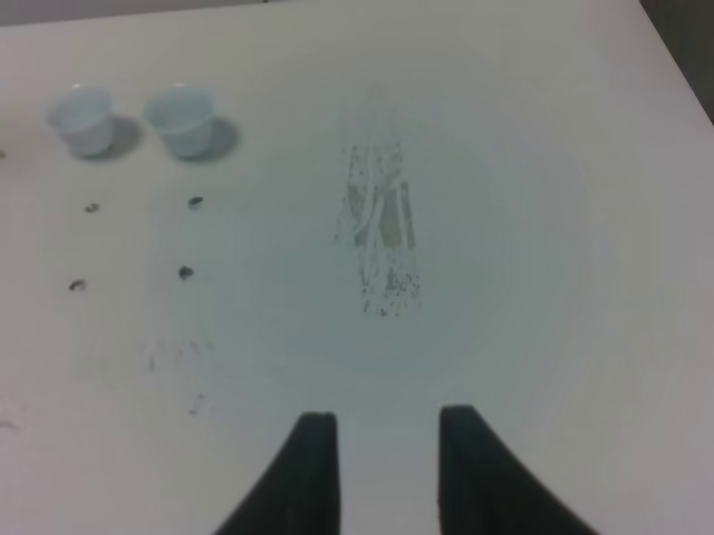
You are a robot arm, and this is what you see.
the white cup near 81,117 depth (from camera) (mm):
526
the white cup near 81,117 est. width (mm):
47
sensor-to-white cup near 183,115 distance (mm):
524
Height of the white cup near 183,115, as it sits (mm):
41
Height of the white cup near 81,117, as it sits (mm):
41
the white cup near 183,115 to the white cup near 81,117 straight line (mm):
79
